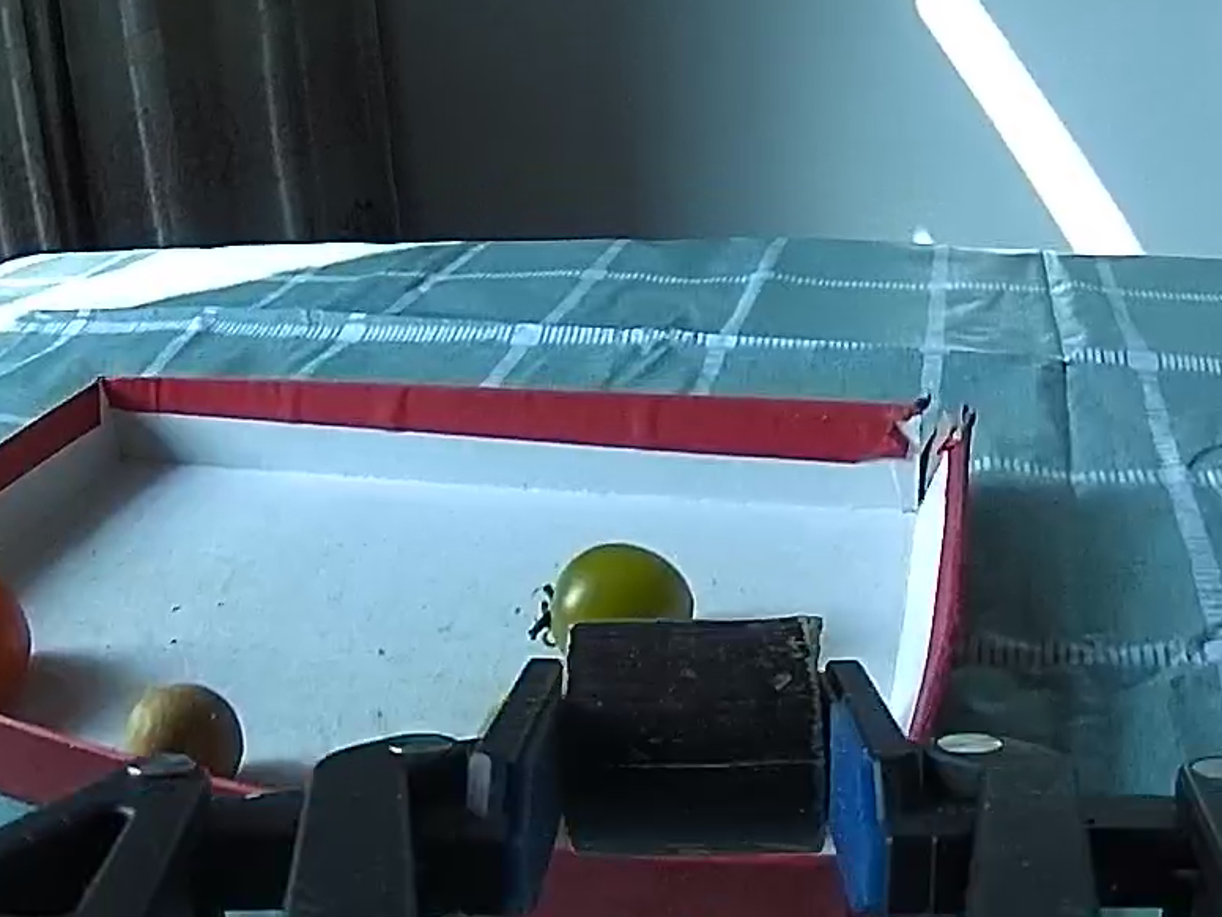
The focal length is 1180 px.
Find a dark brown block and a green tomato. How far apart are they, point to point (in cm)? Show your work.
Dark brown block: at (693, 736), depth ≈ 12.2 cm
Green tomato: at (619, 580), depth ≈ 28.8 cm
Difference across the image ≈ 1.9 cm
Depth difference = 28.8 − 12.2 = 16.6 cm
Straight-line distance = √(difference across the image² + depth difference²) = √(1.9² + 16.6²) = 16.7 cm
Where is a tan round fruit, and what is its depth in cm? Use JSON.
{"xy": [183, 722], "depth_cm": 24.2}
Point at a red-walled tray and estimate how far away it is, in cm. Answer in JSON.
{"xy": [533, 419], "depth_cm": 38.6}
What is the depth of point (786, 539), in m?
0.35
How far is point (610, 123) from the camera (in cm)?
127.5
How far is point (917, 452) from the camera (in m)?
0.36
